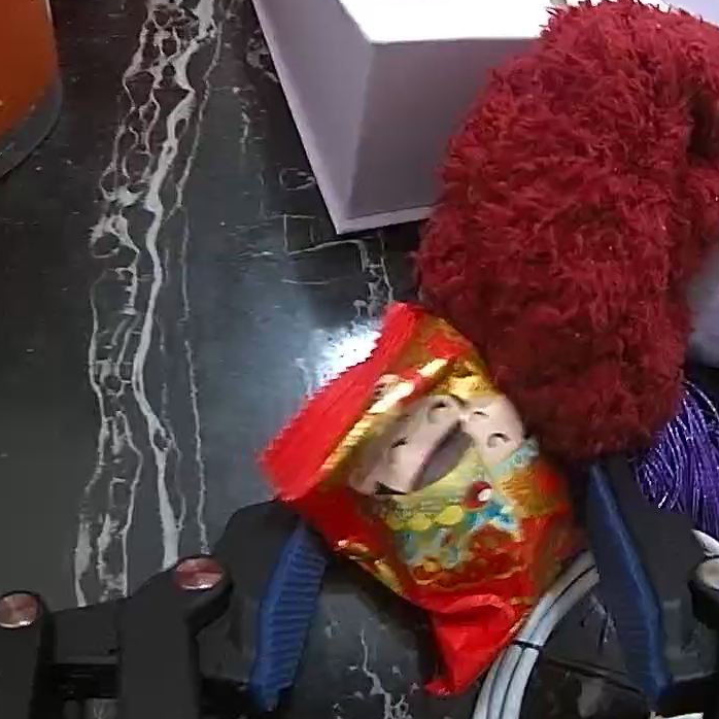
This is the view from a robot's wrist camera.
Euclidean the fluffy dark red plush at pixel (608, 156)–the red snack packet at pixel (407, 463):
6 cm
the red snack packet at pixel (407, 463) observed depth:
10 cm
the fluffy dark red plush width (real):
6 cm
